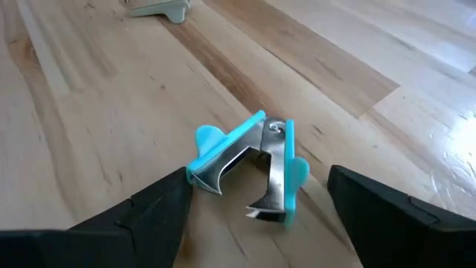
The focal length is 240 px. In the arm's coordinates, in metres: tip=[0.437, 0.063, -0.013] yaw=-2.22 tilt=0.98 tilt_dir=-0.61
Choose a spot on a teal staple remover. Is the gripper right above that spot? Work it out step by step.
Teal staple remover: at (275, 165)
Going straight down, the gripper lands at: (266, 175)
Offset right in the picture ≈ 0.003 m
Offset up in the picture ≈ -0.003 m
Picture right, in the arm's axes = (cos(yaw), sin(yaw)) = (cos(-2.22), sin(-2.22)) = (-0.605, -0.797)
Picture up, in the arm's axes = (-sin(yaw), cos(yaw)) = (0.797, -0.605)
Move = offset right · picture right + offset up · picture up = 0.003 · (-0.605, -0.797) + (-0.003) · (0.797, -0.605) = (-0.004, -0.001) m
Goal = tip + move = (0.437, 0.063) + (-0.004, -0.001) = (0.433, 0.062) m
Length of the move = √((-0.004)² + (-0.001)²) = 0.004 m
Lined up (within 0.02 m)? 0.004 < 0.02, so yes
